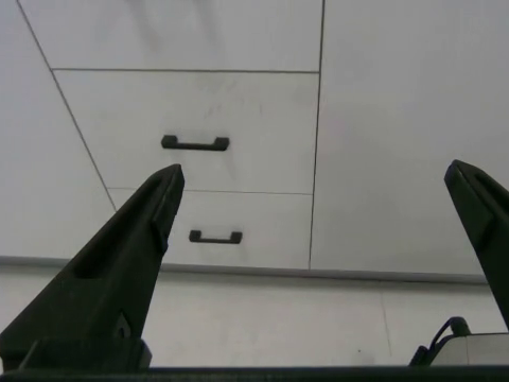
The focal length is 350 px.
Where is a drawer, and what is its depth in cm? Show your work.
Location: (132, 106)
Edge pixels: (79, 127), (314, 134)
Size in pixels = sqrt((314 - 79)**2 + (134 - 127)**2) = 235 px
Physical size ~ 36.2 cm
Distance = focal length * physical size / size in pixels = 350 * 36.2 / 235 = 53.9 cm
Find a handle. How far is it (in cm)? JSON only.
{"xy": [170, 139], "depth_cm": 52.2}
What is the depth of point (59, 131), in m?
0.542
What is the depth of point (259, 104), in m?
0.486
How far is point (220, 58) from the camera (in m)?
0.448
